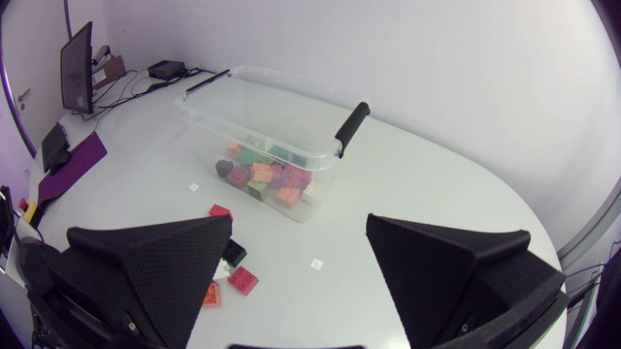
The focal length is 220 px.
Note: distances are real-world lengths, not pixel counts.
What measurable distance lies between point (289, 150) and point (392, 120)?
0.48m

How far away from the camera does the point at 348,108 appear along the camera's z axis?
1.161 feet

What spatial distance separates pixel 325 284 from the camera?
0.29 metres

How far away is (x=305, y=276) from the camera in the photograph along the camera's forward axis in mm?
296

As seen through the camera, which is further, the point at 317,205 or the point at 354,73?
the point at 354,73

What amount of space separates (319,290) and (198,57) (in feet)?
3.41

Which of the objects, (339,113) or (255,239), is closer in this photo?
(255,239)

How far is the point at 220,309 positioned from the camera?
249 mm

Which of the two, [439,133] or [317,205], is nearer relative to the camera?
[317,205]

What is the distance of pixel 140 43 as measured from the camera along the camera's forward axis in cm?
108.5

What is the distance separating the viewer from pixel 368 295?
273 mm

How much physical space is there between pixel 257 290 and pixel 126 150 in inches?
21.05

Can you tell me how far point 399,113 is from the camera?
1.906ft

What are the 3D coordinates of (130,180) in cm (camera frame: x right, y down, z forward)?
(-40.9, 4.2, 41.1)

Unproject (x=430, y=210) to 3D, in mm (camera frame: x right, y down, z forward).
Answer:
(259, 95, 383)

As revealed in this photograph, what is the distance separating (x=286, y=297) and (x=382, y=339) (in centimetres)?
15.5

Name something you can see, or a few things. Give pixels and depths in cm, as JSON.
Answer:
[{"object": "container", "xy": [290, 82], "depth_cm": 38.9}]

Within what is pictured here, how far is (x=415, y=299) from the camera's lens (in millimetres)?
57
